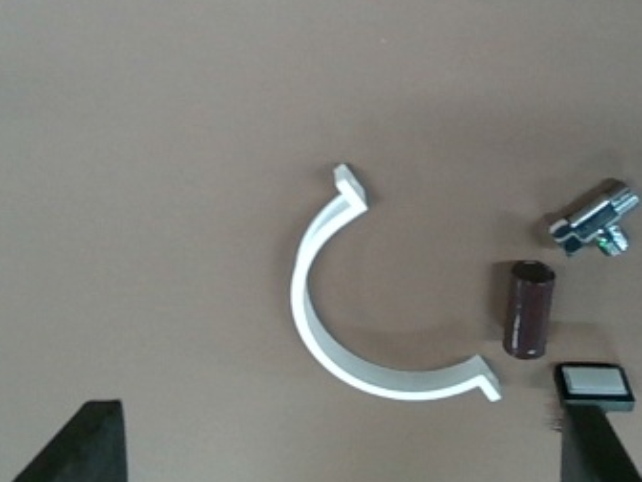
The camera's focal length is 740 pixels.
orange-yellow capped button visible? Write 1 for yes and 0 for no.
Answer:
0
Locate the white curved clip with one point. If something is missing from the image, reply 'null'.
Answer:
(329,350)
